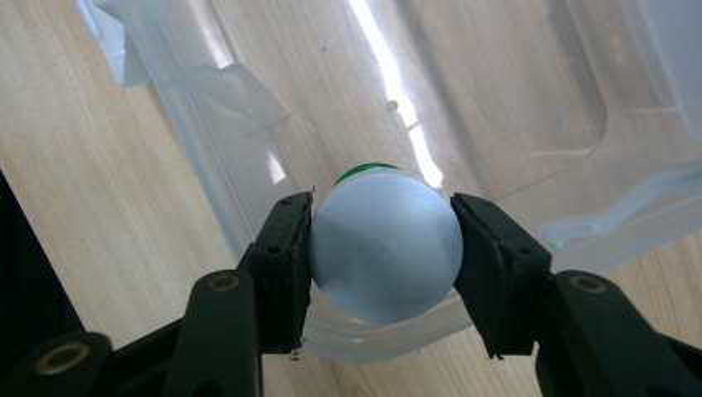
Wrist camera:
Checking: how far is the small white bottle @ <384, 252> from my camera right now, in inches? Roughly 3.3 inches.
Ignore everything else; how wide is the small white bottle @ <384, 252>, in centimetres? Roughly 3.7 centimetres.
